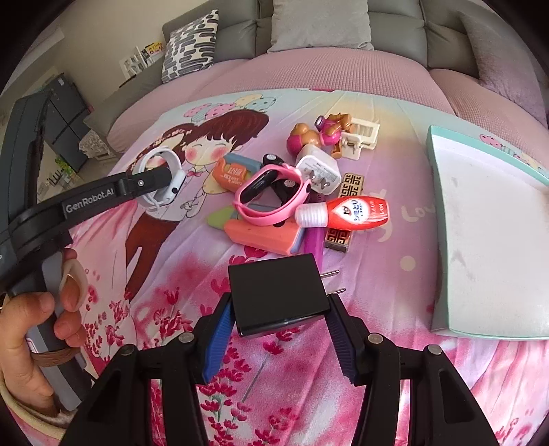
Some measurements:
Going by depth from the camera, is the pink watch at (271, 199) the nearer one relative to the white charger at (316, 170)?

No

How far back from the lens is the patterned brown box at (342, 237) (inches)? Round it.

7 inches

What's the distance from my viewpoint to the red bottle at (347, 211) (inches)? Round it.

6 inches

